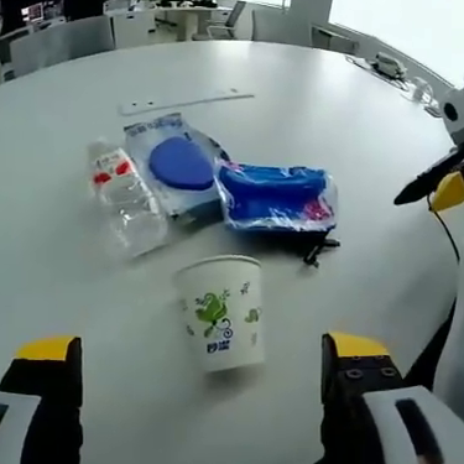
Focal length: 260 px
is the blue tissue pack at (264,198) closer to the camera than the paper cup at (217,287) or farther? choose one please
a. farther
b. closer
a.
Is the paper cup more than 2 cm wide from edge to edge?
a. No
b. Yes
b.
To reach the paper cup in this image, which way should the blue tissue pack go vertically?
a. down
b. up
a.
